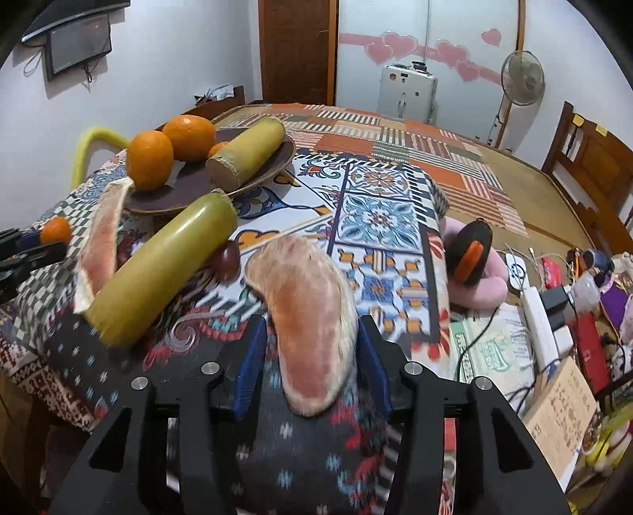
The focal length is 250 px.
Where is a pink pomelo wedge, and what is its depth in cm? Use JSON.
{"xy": [309, 313], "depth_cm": 10.7}
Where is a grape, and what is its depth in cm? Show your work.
Position in the image: (228, 260)
Opposite edges: (217, 250), (238, 277)
Size in the image = √((238 − 217)² + (277 − 250)²) = 34 px
Actual size ≈ 2.2 cm
Depth = focal length × actual size / size in the image = 250 × 2.2 / 34 = 16.2 cm
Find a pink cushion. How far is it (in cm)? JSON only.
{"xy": [483, 285], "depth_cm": 31.3}
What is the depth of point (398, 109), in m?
1.35
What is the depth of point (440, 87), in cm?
134.1
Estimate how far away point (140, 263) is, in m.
0.11
